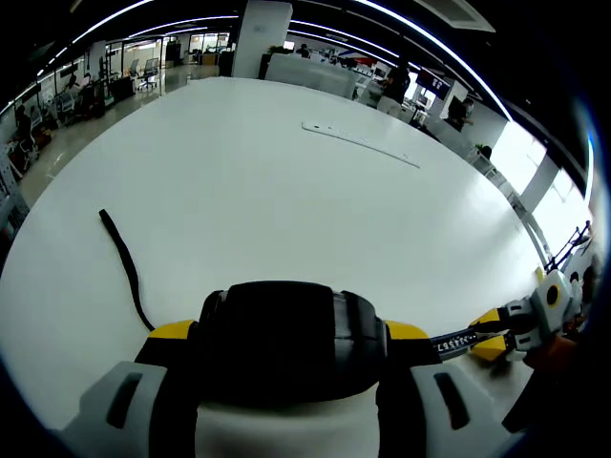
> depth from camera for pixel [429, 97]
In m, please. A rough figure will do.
About 2.26 meters.
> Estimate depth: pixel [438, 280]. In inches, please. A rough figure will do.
Looks like 8 inches.
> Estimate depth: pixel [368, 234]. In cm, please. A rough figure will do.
Roughly 21 centimeters from the viewpoint.
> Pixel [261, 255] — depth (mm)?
The depth is 162 millimeters.
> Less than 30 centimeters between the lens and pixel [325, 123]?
Nope.
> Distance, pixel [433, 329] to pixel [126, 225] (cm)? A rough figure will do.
Roughly 32 centimeters.
